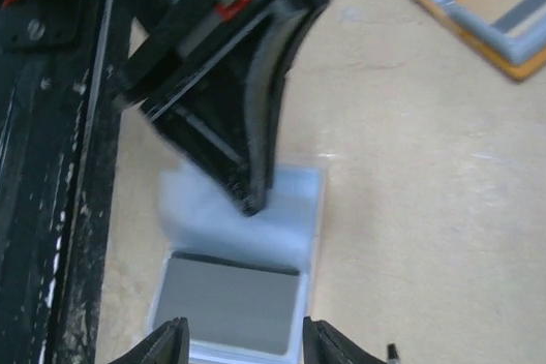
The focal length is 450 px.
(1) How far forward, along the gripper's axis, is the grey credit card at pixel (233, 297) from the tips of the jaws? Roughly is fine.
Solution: Approx. 9 cm.
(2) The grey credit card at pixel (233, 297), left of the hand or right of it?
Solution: Left, I think.
